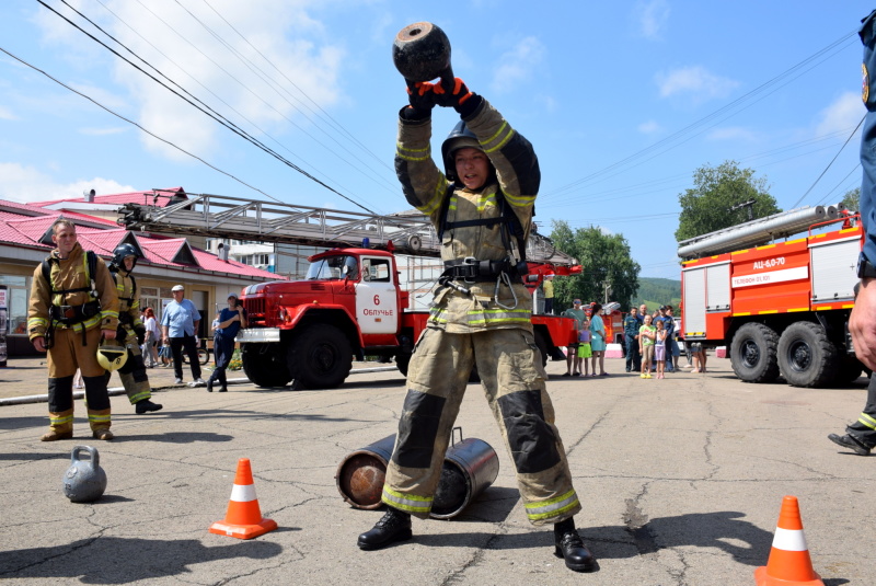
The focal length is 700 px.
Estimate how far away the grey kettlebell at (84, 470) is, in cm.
408.2
